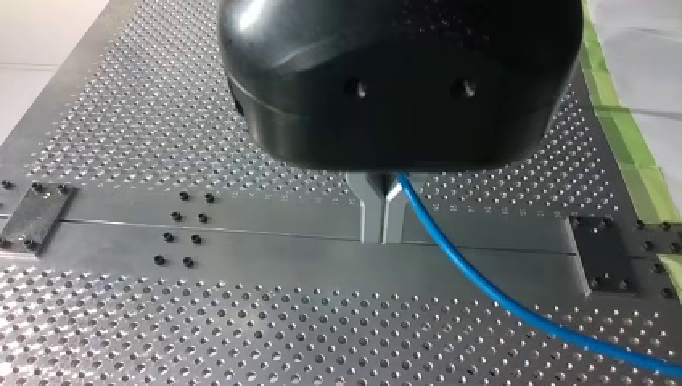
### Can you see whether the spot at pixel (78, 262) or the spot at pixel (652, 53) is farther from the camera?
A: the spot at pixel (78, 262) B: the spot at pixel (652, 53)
B

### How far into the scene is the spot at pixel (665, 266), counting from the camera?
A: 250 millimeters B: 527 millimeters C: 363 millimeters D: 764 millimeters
B

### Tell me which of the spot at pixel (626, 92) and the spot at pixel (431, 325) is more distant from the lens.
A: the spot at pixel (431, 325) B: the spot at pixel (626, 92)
B

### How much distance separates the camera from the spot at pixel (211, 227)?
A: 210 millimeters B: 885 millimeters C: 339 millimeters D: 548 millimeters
D

